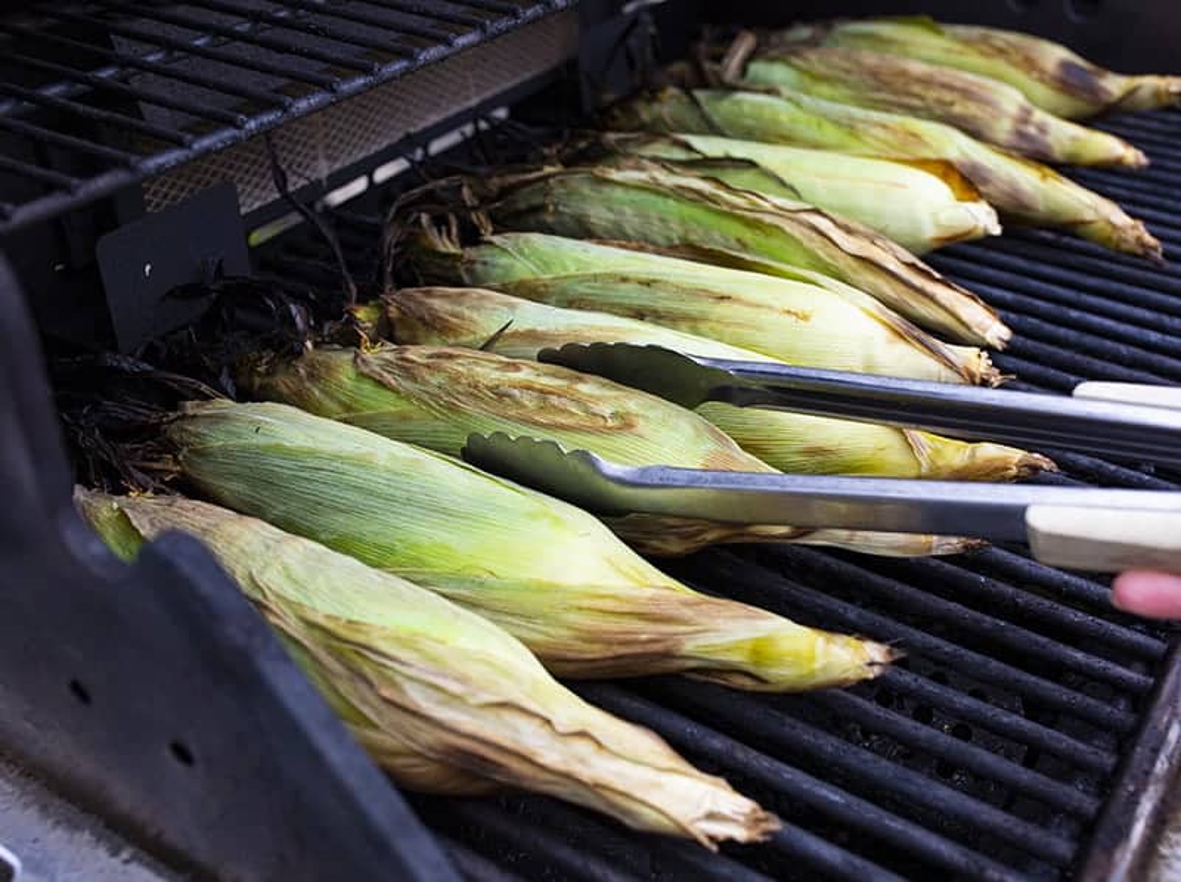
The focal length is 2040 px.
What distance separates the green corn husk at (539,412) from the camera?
66.8 centimetres.
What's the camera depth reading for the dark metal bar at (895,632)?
64.2 centimetres.
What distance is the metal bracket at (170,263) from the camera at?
74.6 centimetres.
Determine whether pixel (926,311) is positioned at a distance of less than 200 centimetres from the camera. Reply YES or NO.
YES.
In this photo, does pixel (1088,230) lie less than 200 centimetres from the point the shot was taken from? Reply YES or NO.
YES.
